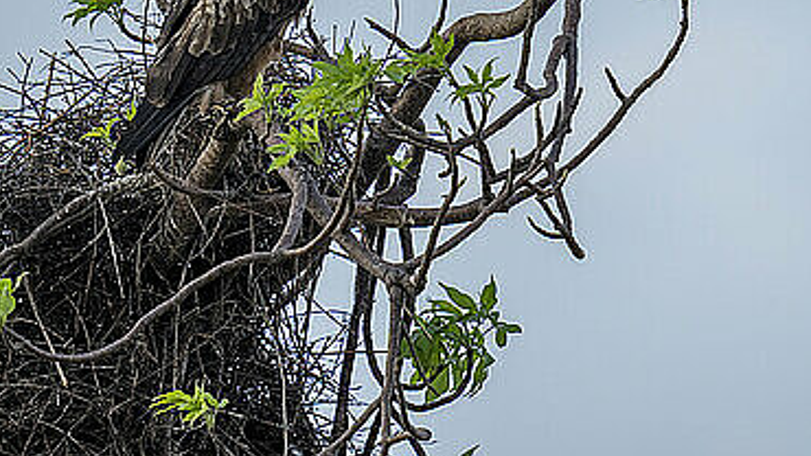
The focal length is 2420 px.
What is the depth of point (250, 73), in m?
4.571
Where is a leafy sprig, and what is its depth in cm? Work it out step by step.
Location: (457, 340)
Edge pixels: (424, 389), (496, 283)
Apparent size = sqrt((496 - 424)^2 + (389 - 283)^2) = 128 px
Physical size: about 22.6 cm
Depth = focal length * physical size / apparent size = 2420 * 22.6 / 128 = 427.3 cm
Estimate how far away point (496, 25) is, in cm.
406.1
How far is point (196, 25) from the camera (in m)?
4.456
